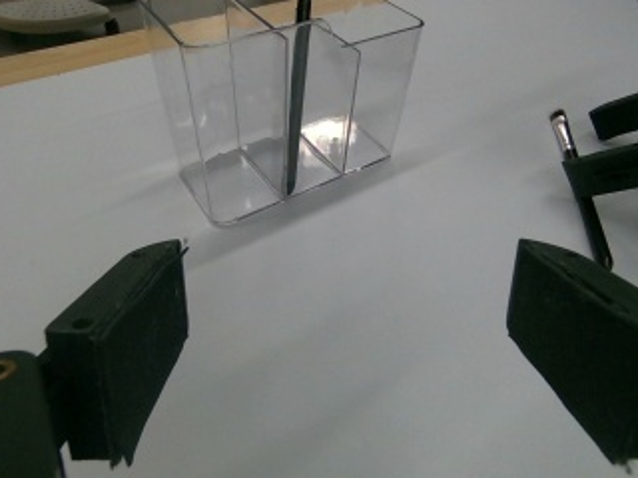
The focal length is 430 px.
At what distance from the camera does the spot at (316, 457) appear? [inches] 6.5
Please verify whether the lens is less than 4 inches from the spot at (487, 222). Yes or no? no
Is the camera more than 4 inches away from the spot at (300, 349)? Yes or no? yes
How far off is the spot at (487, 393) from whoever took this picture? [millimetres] 185
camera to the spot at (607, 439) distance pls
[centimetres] 7.3
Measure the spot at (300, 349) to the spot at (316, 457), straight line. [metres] 0.045
